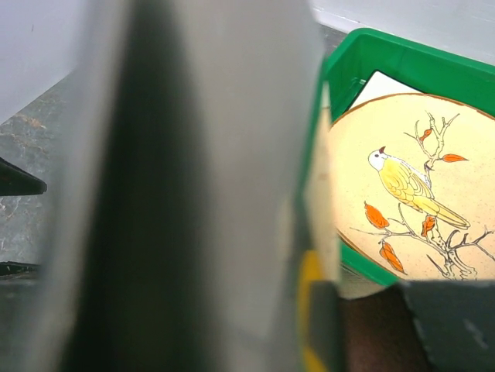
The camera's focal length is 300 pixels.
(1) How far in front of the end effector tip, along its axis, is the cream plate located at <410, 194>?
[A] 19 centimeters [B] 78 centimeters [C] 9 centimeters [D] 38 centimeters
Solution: [C]
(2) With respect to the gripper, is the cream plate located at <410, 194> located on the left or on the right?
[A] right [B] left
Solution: [A]
